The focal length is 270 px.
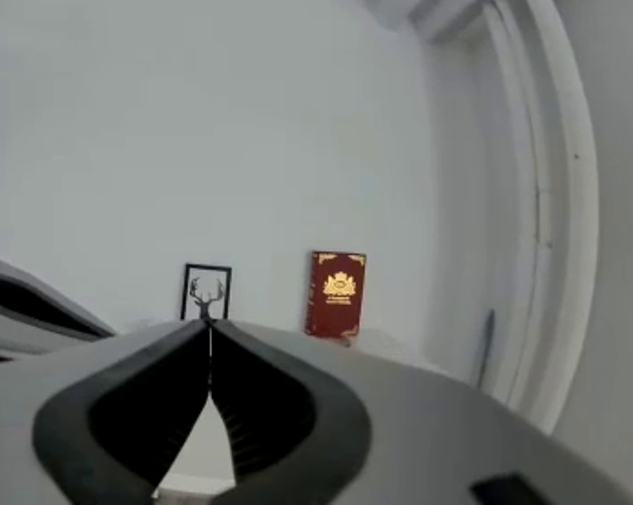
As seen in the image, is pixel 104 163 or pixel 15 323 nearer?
pixel 15 323

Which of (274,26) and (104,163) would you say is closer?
(104,163)

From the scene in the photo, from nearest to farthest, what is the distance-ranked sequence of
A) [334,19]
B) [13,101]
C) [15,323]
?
[15,323], [13,101], [334,19]

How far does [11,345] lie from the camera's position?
0.182 feet

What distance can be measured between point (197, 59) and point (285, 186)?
0.584 m

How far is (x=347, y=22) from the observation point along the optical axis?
975mm

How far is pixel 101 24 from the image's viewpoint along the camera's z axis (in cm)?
60.9

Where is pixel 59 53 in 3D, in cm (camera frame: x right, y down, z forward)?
(-94.9, -76.0, 56.0)

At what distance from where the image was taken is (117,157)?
715 mm

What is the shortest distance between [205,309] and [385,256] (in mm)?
665

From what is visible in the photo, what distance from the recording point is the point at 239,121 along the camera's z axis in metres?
0.852

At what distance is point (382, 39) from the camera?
1.036m

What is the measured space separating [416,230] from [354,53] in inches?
29.30

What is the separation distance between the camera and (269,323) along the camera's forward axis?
950 mm

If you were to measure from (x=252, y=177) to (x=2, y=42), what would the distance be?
1321mm

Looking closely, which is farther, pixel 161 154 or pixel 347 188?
pixel 347 188

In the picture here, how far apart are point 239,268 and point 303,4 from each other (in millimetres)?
1119

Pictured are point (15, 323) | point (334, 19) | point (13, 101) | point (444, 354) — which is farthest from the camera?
point (444, 354)

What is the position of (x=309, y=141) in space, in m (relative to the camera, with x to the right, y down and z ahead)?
(-0.010, -0.389, 0.945)

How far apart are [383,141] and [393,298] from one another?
0.585 meters

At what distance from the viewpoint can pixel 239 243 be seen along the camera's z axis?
0.890 m

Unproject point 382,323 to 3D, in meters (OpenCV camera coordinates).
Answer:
(0.248, 0.264, 1.098)

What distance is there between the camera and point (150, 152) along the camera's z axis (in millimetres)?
754
